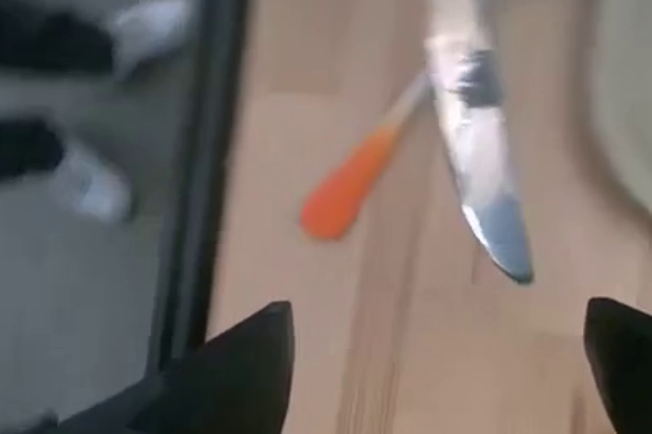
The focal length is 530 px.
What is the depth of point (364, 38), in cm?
23.5
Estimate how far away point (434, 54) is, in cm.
22.9
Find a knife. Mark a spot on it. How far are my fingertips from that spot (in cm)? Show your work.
Where the fingertips would meet: pixel (436, 324), depth ≈ 10.9 cm
Knife: pixel (461, 56), depth ≈ 22.7 cm
Ahead = object depth − fingertip depth = 22.7 − 10.9 = 11.8 cm
Right of the fingertips ≈ 2.2 cm
Down from the fingertips ≈ -9.5 cm
Total distance = √(ahead² + right² + down²) = √(11.8² + 2.2² + (-9.5)²) = 15.3 cm
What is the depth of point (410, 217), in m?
0.23
